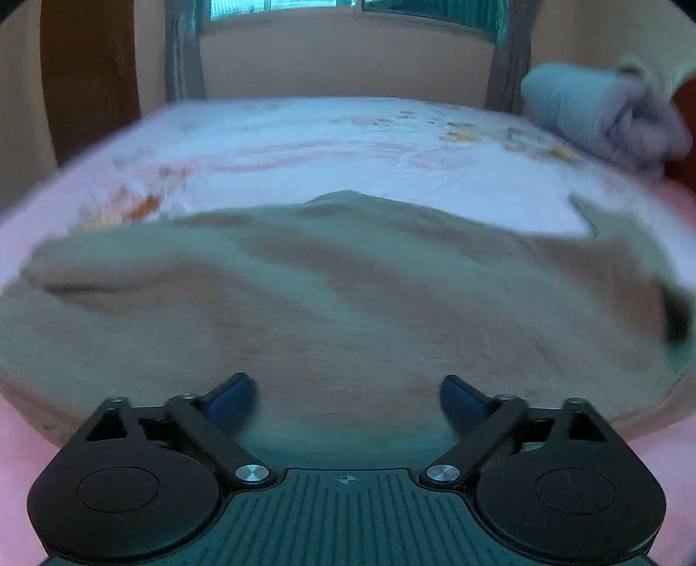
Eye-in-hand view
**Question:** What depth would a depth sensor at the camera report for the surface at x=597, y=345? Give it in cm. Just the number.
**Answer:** 19.1

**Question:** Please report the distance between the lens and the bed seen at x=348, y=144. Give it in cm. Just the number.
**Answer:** 50.0

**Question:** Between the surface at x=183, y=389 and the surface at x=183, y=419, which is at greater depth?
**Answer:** surface at x=183, y=389

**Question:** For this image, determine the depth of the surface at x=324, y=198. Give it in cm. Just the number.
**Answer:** 29.8

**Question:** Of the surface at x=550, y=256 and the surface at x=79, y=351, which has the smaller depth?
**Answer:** surface at x=79, y=351

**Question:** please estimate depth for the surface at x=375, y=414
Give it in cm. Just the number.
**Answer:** 15.4

